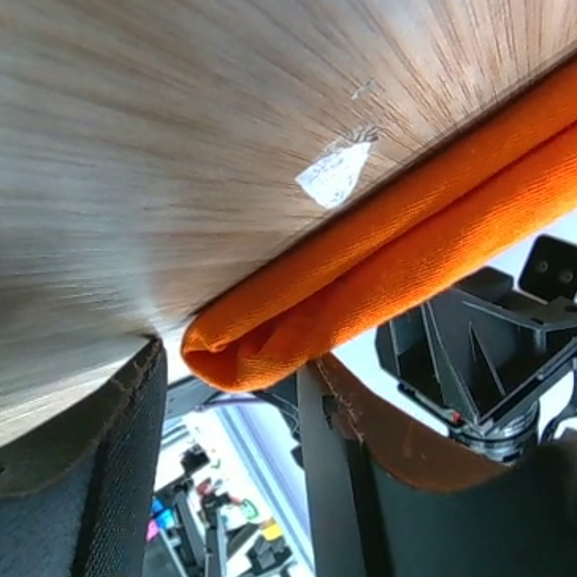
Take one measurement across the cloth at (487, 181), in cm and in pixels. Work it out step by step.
Physical span ≈ 2.2 cm
Edge pixels: (458, 138), (525, 236)
Span in pixels = √((525 - 458)² + (236 - 138)²) = 119 px
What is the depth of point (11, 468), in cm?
7.2
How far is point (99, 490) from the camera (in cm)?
7.0
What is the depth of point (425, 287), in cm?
12.2
